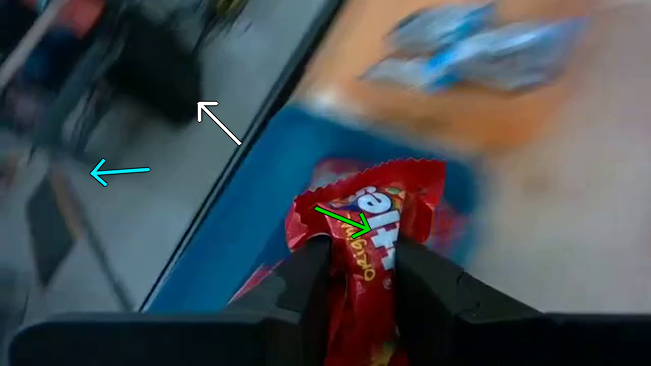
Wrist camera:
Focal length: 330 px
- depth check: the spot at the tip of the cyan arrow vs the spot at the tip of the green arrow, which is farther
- The spot at the tip of the cyan arrow
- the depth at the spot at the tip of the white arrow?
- 2.30 m
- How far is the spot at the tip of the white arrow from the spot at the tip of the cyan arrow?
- 1.26 m
